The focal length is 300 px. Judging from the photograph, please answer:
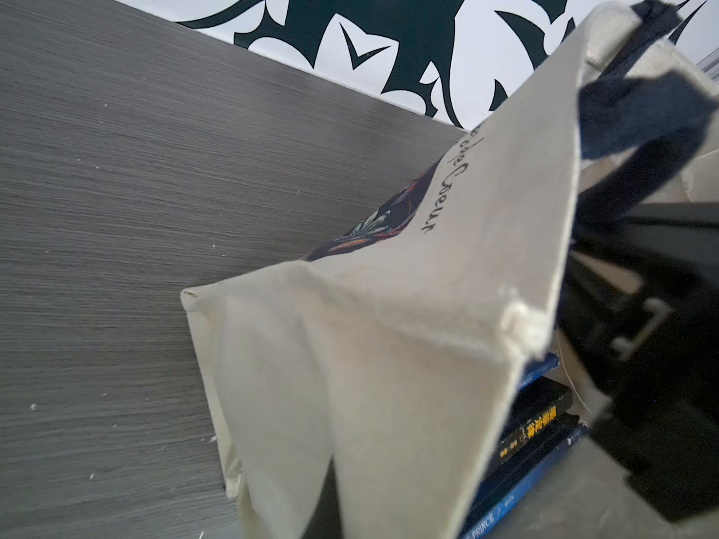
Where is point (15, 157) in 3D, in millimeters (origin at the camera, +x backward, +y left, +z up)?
(-249, 290, 89)

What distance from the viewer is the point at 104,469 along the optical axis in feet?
0.670

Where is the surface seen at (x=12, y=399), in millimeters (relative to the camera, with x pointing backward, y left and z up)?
(-198, 226, -79)

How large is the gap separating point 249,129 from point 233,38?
0.565ft

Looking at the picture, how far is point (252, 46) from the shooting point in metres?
0.437

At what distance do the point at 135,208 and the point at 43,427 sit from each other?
16.7 centimetres

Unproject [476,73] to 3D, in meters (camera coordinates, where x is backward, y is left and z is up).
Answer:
(-0.514, -0.203, 0.319)

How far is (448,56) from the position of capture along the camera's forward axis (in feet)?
1.588

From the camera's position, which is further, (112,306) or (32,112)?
(32,112)

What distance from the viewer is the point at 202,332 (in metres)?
0.249

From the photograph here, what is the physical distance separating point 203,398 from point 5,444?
4.32 inches

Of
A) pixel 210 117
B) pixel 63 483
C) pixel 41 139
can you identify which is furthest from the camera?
pixel 210 117

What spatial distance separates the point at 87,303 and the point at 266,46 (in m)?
0.404

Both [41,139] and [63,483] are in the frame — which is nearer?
[63,483]

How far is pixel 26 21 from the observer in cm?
29.9

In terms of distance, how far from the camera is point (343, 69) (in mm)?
481

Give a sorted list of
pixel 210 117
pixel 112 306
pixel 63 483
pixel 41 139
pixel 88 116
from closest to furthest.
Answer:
pixel 63 483
pixel 112 306
pixel 41 139
pixel 88 116
pixel 210 117

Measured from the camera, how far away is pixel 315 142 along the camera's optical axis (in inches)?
15.89

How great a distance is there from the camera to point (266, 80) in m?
0.410

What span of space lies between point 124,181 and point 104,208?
0.032 meters

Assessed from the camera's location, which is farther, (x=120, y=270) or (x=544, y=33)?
(x=544, y=33)

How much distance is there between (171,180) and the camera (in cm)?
29.7
